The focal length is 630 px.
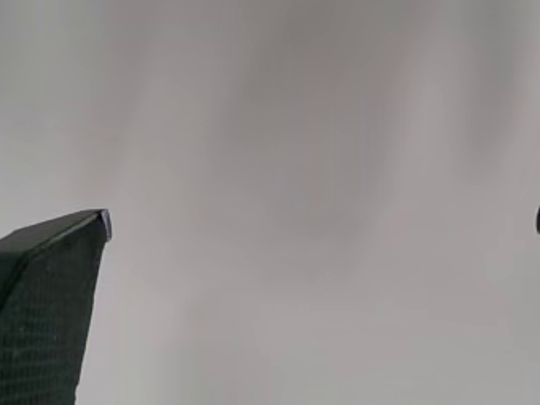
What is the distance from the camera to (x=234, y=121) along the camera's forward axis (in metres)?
0.14

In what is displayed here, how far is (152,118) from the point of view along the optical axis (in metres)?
0.13

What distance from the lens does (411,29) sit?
0.14m

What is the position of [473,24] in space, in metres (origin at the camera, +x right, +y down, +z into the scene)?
(0.047, -0.041, 0.140)

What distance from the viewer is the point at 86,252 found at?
0.09 meters

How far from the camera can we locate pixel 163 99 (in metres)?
0.13

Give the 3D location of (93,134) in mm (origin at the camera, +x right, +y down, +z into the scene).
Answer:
(-37, -14, 133)

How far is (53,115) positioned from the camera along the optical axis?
0.13 metres

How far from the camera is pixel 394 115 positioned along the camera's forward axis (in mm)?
141

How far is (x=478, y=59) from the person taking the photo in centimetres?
14.2

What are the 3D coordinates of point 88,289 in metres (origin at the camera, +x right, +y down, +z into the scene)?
(-0.027, 0.013, 0.096)

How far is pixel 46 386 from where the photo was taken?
0.08m
